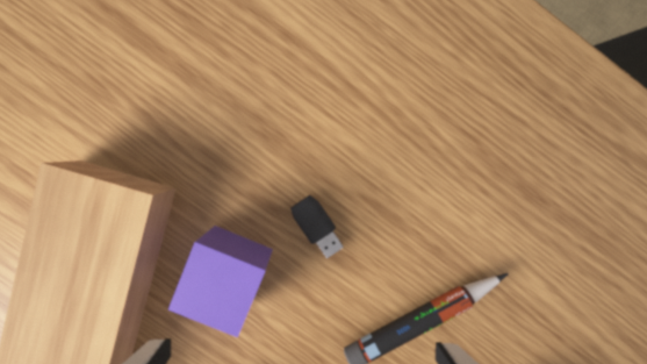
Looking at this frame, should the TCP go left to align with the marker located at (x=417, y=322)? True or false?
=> false
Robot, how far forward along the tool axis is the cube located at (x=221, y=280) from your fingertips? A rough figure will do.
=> The cube located at (x=221, y=280): 8 cm.
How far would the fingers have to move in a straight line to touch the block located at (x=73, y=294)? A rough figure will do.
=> My estimate: 15 cm.
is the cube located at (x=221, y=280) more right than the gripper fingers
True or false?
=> false
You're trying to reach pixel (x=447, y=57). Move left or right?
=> Confirmed: right.
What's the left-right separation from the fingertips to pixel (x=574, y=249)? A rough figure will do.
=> 16 cm right, approximately.
